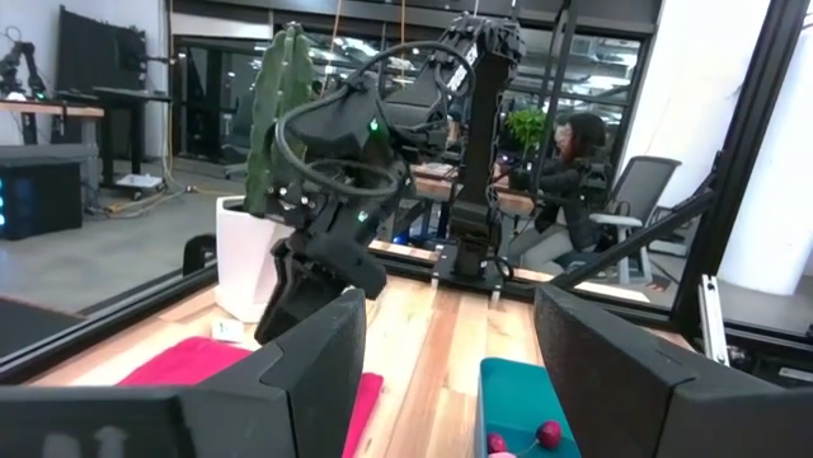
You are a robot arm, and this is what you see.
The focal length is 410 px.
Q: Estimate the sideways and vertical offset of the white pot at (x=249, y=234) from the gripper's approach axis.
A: 8.0 inches to the left, 4.5 inches down
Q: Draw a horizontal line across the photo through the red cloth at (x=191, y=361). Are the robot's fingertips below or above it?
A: above
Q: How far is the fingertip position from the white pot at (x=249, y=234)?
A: approximately 17.0 inches
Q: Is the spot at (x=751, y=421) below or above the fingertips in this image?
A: below
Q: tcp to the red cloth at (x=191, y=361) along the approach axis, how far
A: approximately 10.0 inches
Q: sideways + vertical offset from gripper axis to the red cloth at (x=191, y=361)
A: 9.4 inches to the left, 8.4 inches down
